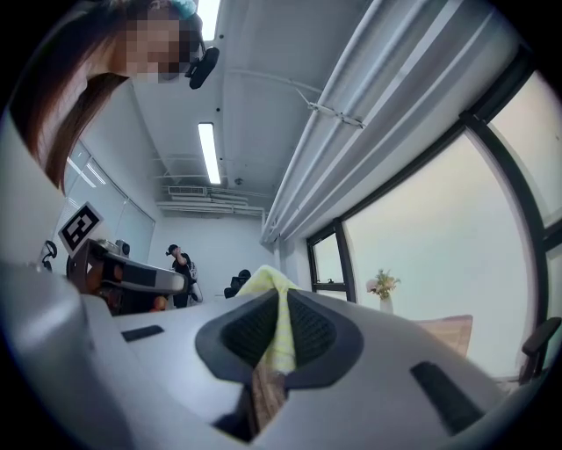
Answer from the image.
(1) How far is the cloth near <284, 322> from where the picture was taken? Tell me briefly.
Solution: Looks like 0.10 m.
(2) Looking at this photo, what's the depth of the point at <237, 141>? Answer in a sentence.
Solution: Its depth is about 2.11 m.
(3) How far does the camera sit from the point at <159, 224>? Answer in a sentence.
Solution: It's roughly 2.77 m from the lens.
(4) Does the point at <234, 146> appear deeper in the image than the point at <344, 269>? (yes/no)
Solution: yes
(5) Depth ordering question: the point at <273, 141> in front of the point at <302, 157> relative to the camera? (yes/no)
Solution: no
(6) Find the depth of the point at <356, 239>. Tell me briefly.
Solution: About 1.49 m from the camera.
(7) How far is the point at <344, 269> from the cloth near <284, 322>? Answer in a sentence.
Solution: My estimate is 1.69 m.
(8) Based on this photo, what's the distance between the point at <356, 239> and the point at <159, 224>? Tell me briefly.
Solution: Approximately 4.38 m.
